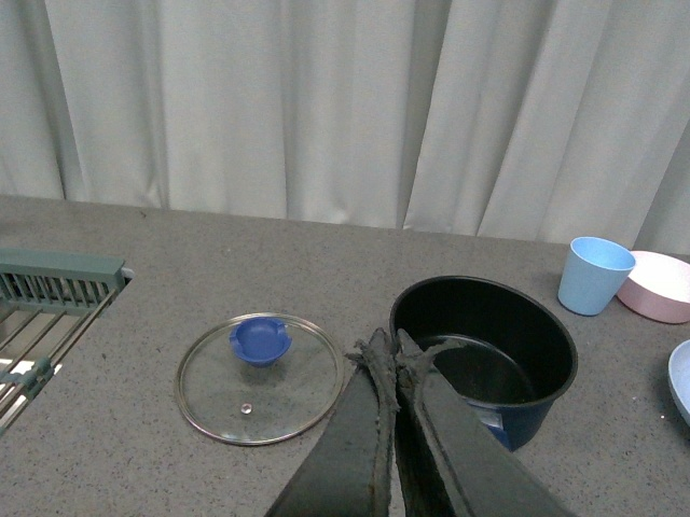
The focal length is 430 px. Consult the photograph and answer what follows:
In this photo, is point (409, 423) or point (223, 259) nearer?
point (409, 423)

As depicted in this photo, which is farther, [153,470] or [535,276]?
[535,276]

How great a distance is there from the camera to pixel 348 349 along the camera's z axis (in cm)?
48.7

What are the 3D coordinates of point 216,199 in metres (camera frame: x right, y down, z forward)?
(-0.215, -0.110, 0.720)

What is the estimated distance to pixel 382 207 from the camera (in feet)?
2.304

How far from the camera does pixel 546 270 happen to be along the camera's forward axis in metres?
0.648

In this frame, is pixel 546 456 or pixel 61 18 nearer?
pixel 546 456

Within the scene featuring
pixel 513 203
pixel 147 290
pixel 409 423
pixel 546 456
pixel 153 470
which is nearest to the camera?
pixel 409 423

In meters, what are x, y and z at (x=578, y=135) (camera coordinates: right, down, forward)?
(0.344, -0.192, 0.628)

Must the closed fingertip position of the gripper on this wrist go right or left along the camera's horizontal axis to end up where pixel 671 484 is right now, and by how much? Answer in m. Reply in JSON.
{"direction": "right", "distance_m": 0.273}

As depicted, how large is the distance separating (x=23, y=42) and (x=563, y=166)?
81.7 centimetres

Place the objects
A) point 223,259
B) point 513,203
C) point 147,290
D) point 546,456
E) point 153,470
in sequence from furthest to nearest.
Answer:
point 513,203 → point 223,259 → point 147,290 → point 546,456 → point 153,470

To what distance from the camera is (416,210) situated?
69.6 centimetres

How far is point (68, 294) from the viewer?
61.7 centimetres

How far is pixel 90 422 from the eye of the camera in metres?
0.389

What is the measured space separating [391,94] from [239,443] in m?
0.479

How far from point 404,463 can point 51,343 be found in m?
0.619

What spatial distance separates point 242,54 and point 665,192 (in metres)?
0.685

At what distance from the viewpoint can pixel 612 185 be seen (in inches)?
25.69

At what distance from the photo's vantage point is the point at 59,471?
34.9 centimetres

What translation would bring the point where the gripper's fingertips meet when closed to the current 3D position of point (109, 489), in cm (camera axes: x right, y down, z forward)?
(-19.7, 16.0, 23.6)

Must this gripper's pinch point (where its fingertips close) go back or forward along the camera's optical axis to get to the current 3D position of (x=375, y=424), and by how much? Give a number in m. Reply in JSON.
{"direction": "back", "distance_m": 0.033}

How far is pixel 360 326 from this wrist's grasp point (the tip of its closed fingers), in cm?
42.1

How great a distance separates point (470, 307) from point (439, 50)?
355 millimetres

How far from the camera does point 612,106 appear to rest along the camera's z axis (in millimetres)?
595

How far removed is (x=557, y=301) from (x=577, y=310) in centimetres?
3.1

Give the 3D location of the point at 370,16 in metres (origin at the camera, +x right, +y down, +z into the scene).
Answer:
(0.033, -0.320, 0.549)
